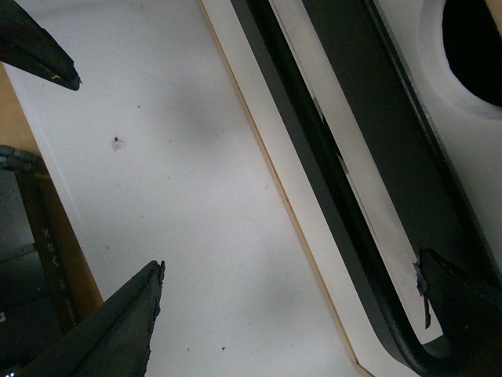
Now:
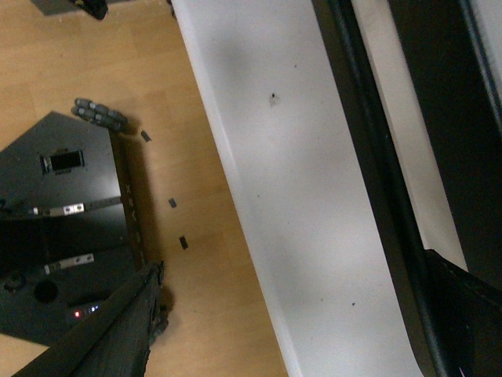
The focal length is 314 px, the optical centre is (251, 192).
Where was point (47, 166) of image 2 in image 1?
out of view
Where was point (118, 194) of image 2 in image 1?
[31, 241]
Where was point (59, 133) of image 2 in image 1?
out of view
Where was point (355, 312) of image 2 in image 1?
[226, 358]
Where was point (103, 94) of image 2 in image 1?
[11, 134]
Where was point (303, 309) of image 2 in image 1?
[169, 363]
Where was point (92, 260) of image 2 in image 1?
[3, 319]
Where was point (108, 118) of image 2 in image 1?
[15, 160]
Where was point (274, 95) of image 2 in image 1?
[117, 139]
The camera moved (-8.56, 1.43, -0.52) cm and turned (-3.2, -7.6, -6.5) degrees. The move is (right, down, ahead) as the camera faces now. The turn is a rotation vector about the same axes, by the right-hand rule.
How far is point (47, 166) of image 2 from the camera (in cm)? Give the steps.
Match in image 1: out of view, so can't triangulate
Estimated depth ≈ 82.8 cm
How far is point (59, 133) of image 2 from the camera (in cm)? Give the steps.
Match in image 1: out of view, so can't triangulate
Estimated depth ≈ 84.4 cm
